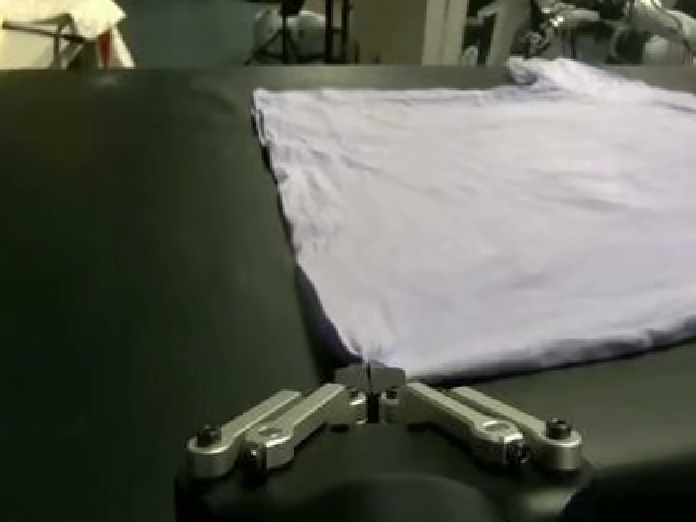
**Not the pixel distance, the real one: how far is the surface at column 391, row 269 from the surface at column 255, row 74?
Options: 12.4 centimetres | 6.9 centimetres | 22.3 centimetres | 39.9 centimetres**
39.9 centimetres

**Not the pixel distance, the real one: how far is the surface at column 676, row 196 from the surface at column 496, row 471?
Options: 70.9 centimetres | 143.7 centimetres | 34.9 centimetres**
34.9 centimetres

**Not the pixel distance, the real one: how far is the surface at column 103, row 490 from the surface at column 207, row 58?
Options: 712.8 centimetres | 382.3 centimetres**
382.3 centimetres

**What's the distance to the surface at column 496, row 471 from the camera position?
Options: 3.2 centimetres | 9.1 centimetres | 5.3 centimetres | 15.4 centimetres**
15.4 centimetres

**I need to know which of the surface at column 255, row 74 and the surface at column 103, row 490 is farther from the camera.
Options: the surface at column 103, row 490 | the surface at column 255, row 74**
the surface at column 255, row 74

